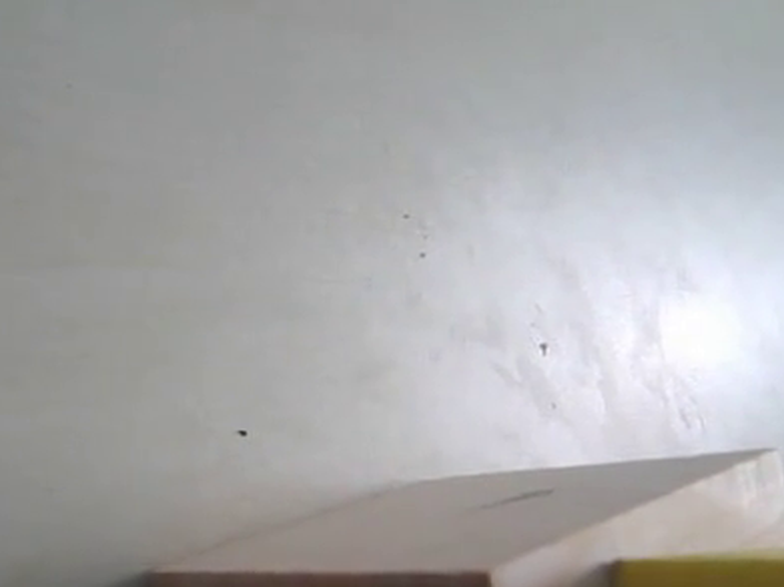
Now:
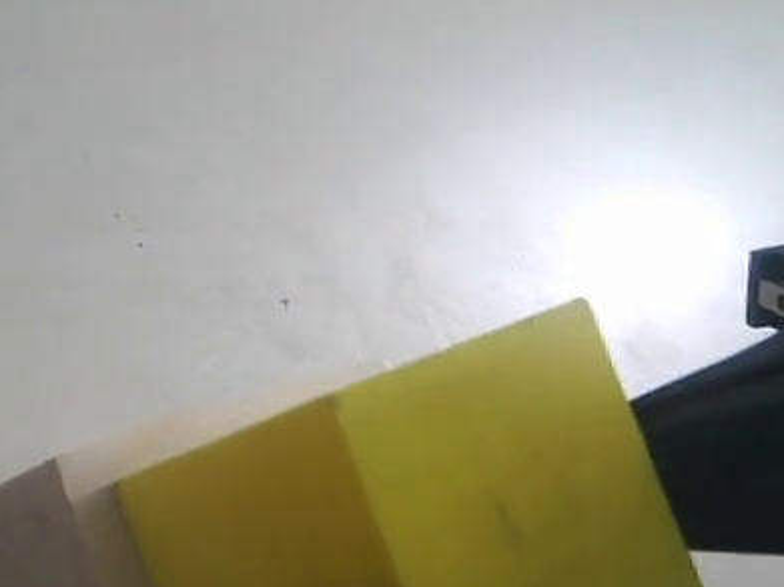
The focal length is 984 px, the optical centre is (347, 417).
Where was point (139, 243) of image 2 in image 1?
[419, 252]
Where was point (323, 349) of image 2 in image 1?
[571, 407]
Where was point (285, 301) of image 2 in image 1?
[544, 346]
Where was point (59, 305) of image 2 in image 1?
[337, 310]
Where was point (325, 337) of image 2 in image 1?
[574, 393]
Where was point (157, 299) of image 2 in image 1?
[428, 321]
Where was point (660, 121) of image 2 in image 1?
out of view
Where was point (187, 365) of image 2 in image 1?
[447, 403]
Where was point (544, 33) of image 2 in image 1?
out of view
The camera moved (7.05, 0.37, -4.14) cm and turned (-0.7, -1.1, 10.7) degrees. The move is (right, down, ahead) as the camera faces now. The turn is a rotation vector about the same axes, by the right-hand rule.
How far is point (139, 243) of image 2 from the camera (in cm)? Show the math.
Same point in image 1: (419, 252)
Lens distortion: small
Corrected for the turn = (419, 252) rotated by (0.7, 1.1, -10.7) degrees = (405, 227)
Parallax in x = 405 − 139 = 266 px
Pixels from centre = 405 − 347 = 58 px
Depth = (focal length × move right − pixels from centre × move ahead) / parallax = (984 × 7.05 − 58 × (-4.14)) / 266 = (6937.2 − (-240.12)) / 266 = 7177.32 / 266 = 27.0 cm
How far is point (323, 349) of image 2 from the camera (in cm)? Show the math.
Same point in image 1: (571, 407)
Lens distortion: small
Corrected for the turn = (571, 407) rotated by (0.7, 1.1, -10.7) degrees = (584, 352)
Parallax in x = 584 − 323 = 261 px
Pixels from centre = 584 − 347 = 237 px
Depth = (focal length × move right − pixels from centre × move ahead) / parallax = (984 × 7.05 − 237 × (-4.14)) / 261 = (6937.2 − (-981.18)) / 261 = 7918.38 / 261 = 30.3 cm
